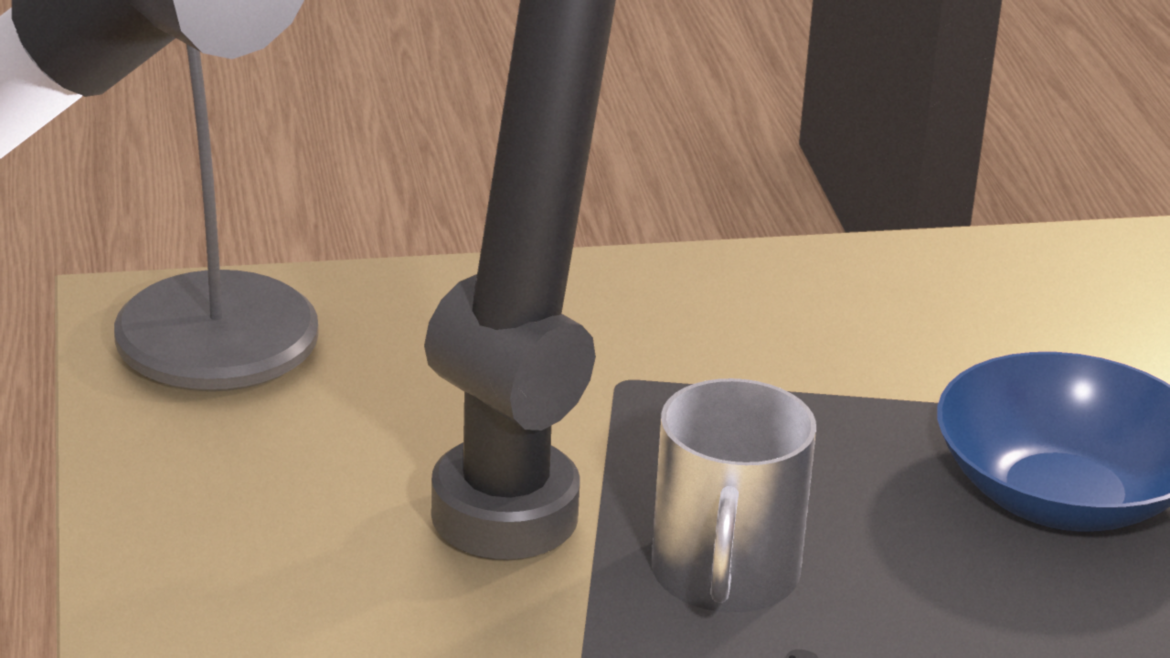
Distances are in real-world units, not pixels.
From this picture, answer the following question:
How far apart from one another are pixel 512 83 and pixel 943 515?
1.292 ft

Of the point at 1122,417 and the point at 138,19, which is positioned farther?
the point at 1122,417

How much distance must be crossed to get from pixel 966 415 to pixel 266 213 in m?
1.807

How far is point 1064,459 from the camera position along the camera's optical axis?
1604mm

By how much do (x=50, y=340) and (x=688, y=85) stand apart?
1.068 m

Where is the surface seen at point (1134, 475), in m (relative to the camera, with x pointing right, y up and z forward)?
(0.342, -0.091, 1.589)

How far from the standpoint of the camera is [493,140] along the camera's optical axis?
346.8 centimetres

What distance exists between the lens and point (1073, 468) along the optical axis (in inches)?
62.82

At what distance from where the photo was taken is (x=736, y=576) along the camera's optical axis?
4.759 feet

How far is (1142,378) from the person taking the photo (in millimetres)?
1610

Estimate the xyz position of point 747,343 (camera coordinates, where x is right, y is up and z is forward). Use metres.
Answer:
(0.109, -0.010, 1.714)

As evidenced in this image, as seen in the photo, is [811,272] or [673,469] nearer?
[673,469]

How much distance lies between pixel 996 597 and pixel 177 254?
186.2 centimetres

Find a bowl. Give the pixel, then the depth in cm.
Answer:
[1062, 438], 161.8 cm

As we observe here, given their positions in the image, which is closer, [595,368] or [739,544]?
[739,544]

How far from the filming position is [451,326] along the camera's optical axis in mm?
1454

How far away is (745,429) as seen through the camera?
4.918ft

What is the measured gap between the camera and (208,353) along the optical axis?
1.642 metres
